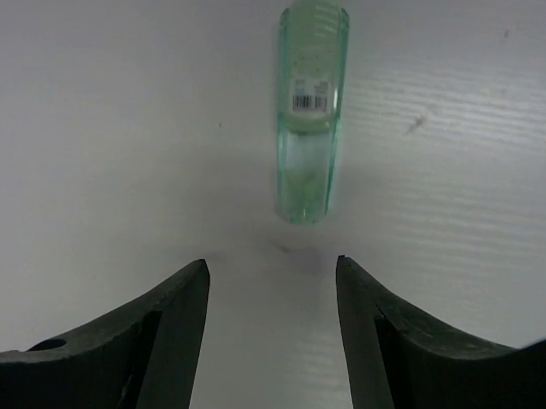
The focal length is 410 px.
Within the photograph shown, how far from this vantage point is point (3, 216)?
0.200m

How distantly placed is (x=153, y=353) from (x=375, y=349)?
48 millimetres

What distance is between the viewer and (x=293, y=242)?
6.89 inches

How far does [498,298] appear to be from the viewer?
16.2cm

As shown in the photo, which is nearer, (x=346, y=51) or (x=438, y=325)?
(x=438, y=325)

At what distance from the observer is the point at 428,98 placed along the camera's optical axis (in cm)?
15.9

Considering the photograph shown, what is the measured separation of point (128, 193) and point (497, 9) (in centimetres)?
17.0

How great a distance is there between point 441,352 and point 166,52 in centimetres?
16.2

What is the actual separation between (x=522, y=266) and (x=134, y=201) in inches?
6.66

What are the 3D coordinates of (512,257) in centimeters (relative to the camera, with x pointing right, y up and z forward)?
(9.8, -2.2, 15.9)

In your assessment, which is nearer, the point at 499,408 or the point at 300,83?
the point at 499,408

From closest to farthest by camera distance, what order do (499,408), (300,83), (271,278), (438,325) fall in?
(499,408), (438,325), (300,83), (271,278)

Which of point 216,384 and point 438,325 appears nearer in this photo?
point 438,325

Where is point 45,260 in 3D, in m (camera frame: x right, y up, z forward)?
(-0.111, -0.028, 0.199)

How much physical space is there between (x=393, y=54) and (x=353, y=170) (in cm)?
4.8

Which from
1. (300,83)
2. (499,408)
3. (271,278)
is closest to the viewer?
(499,408)

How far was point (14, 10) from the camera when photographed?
187mm

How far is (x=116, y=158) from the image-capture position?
0.610ft

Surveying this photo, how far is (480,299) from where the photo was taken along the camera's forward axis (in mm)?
163

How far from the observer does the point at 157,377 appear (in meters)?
0.090

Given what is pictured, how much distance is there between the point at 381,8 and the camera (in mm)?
159

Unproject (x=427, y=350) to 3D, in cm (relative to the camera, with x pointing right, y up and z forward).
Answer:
(2.5, -2.4, 6.4)

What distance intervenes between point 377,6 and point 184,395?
154mm
